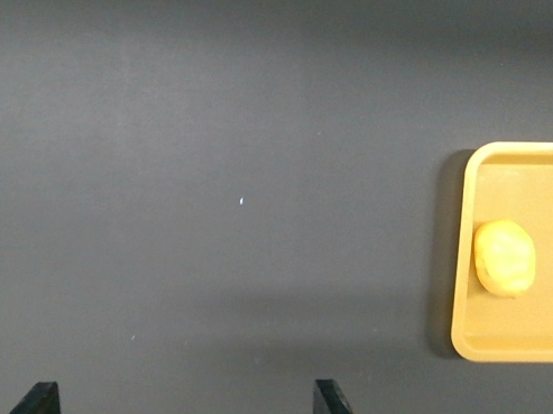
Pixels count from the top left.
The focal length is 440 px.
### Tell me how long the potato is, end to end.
Around 8.8 centimetres

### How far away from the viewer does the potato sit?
Around 48.6 centimetres

